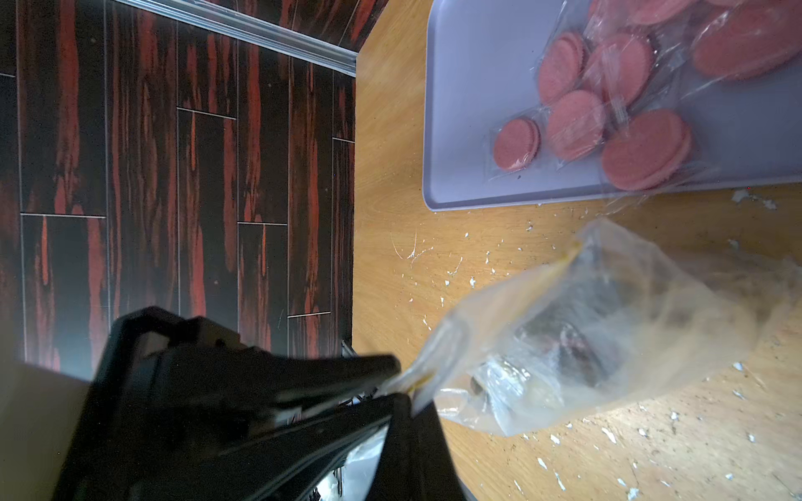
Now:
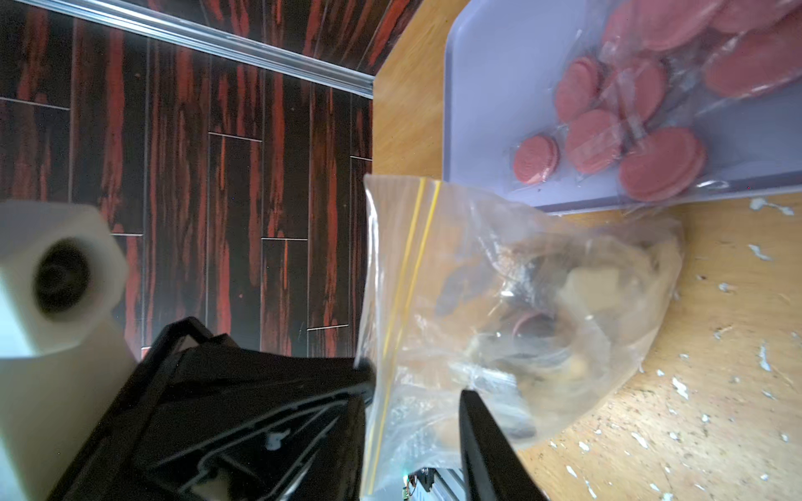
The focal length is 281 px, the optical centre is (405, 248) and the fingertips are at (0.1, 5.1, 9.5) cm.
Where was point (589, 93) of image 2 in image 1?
[572, 72]
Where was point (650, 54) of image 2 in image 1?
[637, 29]
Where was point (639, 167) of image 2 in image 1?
[622, 153]
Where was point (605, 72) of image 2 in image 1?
[590, 49]
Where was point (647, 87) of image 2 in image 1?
[632, 66]
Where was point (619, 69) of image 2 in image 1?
[604, 45]
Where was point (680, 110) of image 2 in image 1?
[666, 92]
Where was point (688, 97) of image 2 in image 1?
[675, 78]
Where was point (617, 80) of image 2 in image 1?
[601, 58]
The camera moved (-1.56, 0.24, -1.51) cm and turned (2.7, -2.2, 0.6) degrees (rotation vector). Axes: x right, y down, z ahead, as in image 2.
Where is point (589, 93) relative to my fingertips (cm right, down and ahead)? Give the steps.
Match in image 1: (572, 72)
Lens distortion: small
With the camera's turn undone = (572, 72) rotated by (-2.7, 2.2, -0.6) degrees = (580, 84)
Shift in x = 580 - 589 = -9 px, too small to triangulate
Depth ≈ 22.0 cm
Right of the camera ≈ 14.4 cm
Down from the camera ≈ -11.4 cm
From the fingertips = (right, down, depth) - fingertips = (14.4, -11.4, 22.0) - (0.1, 5.1, 9.5) = (14.3, -16.5, 12.5) cm
Would closing now pinch that exact spot? no
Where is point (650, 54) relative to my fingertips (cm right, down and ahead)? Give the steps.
Match in image 1: (637, 29)
Lens distortion: small
With the camera's turn undone = (637, 29) rotated by (-2.7, 2.2, -0.6) degrees = (645, 41)
Shift in y = 41 - 54 = -13 px
Pixels from centre = 41 - 248 = -207 px
Depth = (focal length * move down - pixels from centre * move ahead) / shift = (281 * 0.24 - (-207) * (-1.51)) / (-13) = (67.44 - 312.57) / (-13) = -245.13 / (-13) = 18.9 cm
Right of the camera ≈ 16.6 cm
Down from the camera ≈ -12.2 cm
From the fingertips = (right, down, depth) - fingertips = (16.6, -12.2, 18.9) - (0.1, 5.1, 9.5) = (16.5, -17.3, 9.4) cm
Would closing now pinch that exact spot? no
